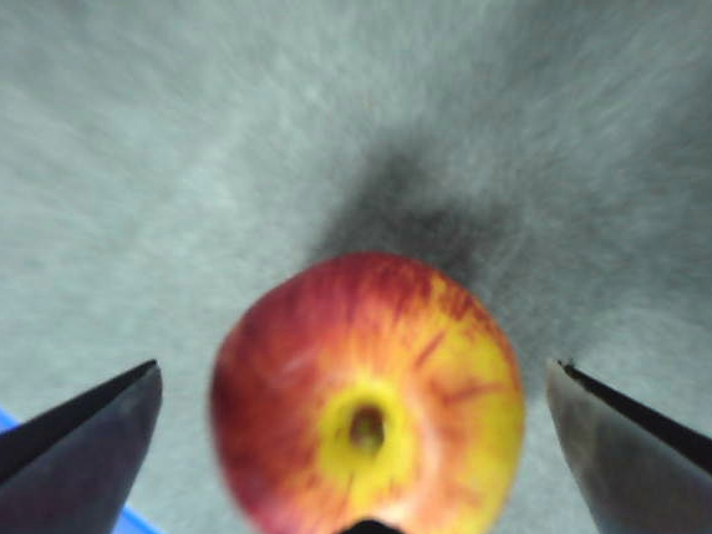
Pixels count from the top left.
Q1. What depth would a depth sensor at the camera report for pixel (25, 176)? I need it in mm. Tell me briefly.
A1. The depth is 183 mm.

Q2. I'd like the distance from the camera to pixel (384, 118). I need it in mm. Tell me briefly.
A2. 163 mm, roughly.

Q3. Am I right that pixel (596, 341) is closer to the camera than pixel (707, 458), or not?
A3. nope

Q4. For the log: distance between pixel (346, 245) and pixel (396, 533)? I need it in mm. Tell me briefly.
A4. Roughly 105 mm.

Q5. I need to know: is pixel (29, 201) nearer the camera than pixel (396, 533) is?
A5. nope

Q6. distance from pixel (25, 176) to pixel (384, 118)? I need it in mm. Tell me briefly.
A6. That's roughly 117 mm.

